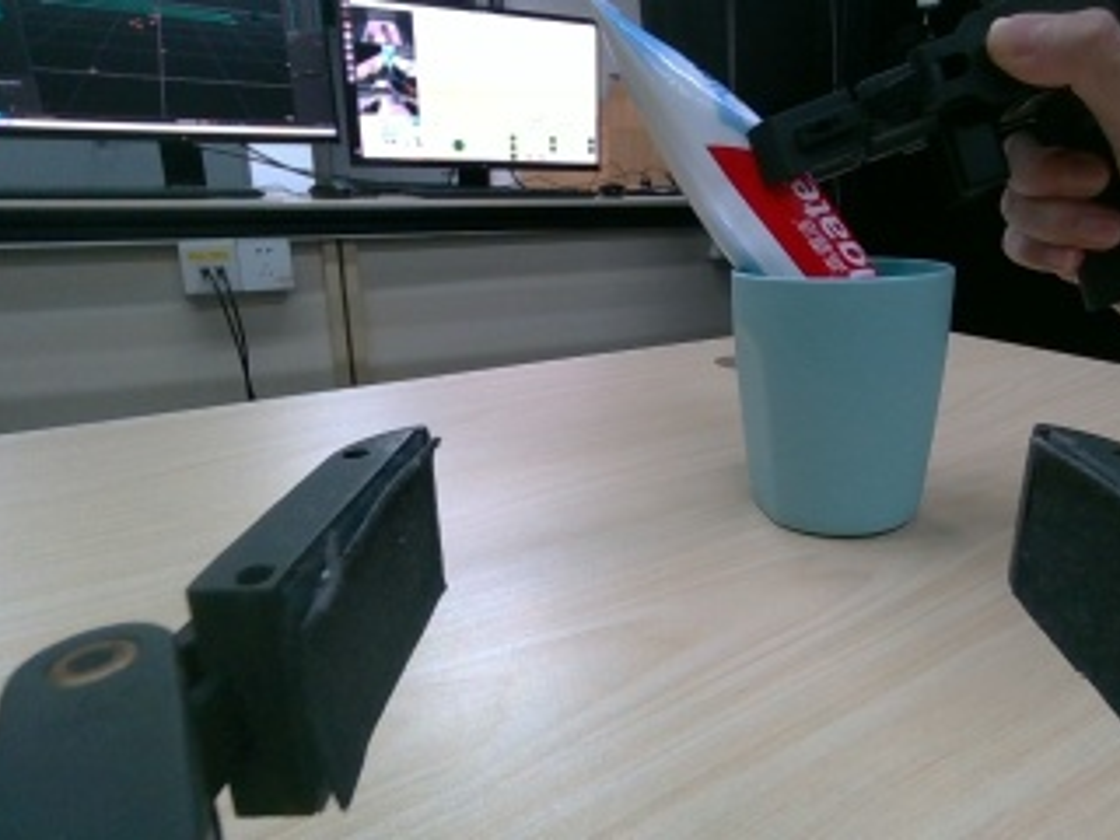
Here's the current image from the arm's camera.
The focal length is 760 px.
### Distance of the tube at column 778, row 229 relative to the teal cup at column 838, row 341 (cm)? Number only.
5.4

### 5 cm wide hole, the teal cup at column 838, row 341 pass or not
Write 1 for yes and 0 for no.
0

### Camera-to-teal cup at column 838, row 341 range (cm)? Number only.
26.7

